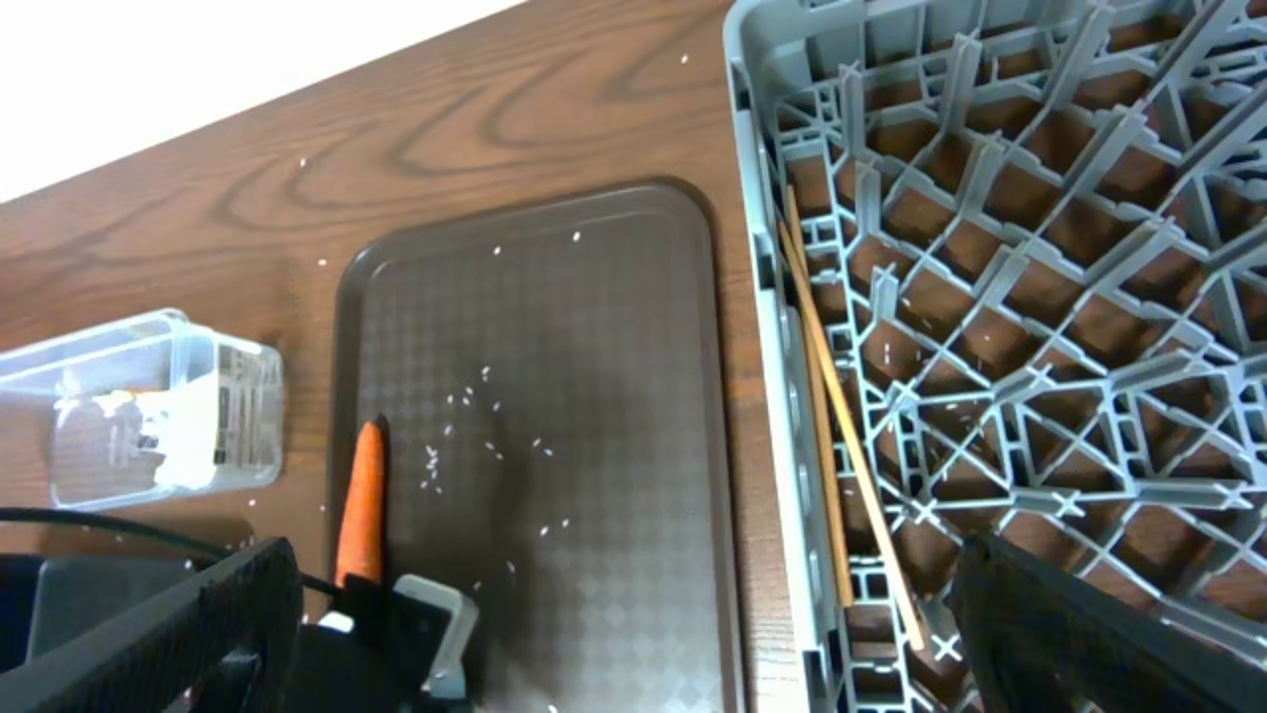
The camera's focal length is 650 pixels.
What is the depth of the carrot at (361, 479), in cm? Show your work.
Physical span ≈ 10.5 cm
Edge pixels: (358, 576), (364, 425)
Span in the image = √((364 − 358)² + (576 − 425)²) = 151 px
Distance from the camera = focal length × physical span ÷ span in the image = 650 × 10.5 ÷ 151 = 45.2 cm
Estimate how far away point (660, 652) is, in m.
0.383
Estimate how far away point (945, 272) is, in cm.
35.6
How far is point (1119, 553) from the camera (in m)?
0.313
